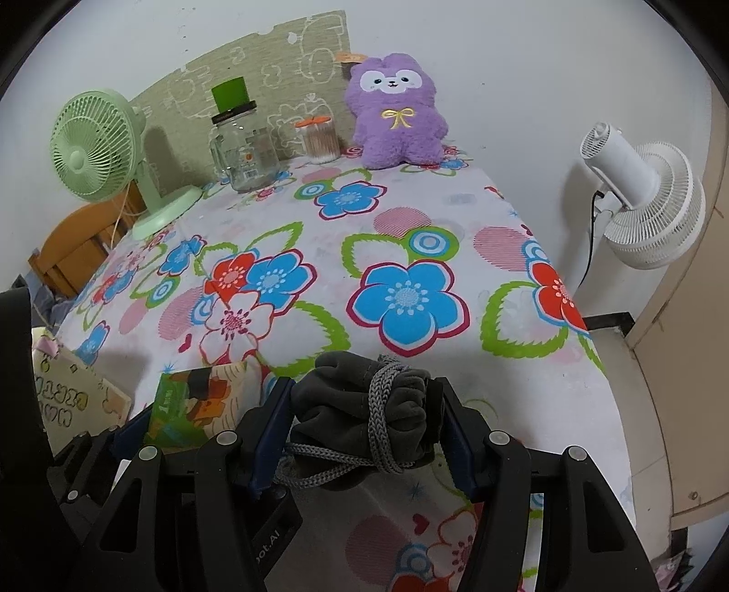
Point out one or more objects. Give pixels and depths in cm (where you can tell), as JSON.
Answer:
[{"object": "dark grey drawstring pouch", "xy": [356, 401], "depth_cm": 9.4}, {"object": "white fan", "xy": [638, 181]}]

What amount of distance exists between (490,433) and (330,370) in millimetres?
63

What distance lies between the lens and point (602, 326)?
2.845ft

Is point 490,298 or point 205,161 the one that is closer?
point 490,298

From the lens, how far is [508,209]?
25.1 centimetres

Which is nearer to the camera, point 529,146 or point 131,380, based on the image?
point 131,380

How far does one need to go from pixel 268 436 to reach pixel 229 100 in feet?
1.420

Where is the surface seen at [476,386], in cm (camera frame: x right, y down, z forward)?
(6.2, 4.0, 14.0)

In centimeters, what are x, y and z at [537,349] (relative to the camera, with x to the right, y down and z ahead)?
(10.7, 2.3, 14.6)

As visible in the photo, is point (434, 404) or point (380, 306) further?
point (380, 306)

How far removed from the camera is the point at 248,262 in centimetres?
25.4

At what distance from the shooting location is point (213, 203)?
1.315 ft

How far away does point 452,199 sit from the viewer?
0.894 feet

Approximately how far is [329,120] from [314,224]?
0.221m

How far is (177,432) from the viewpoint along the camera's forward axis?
114 mm

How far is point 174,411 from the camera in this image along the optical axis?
12.0cm

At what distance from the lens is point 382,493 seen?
11.2 cm

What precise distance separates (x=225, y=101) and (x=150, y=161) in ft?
1.100
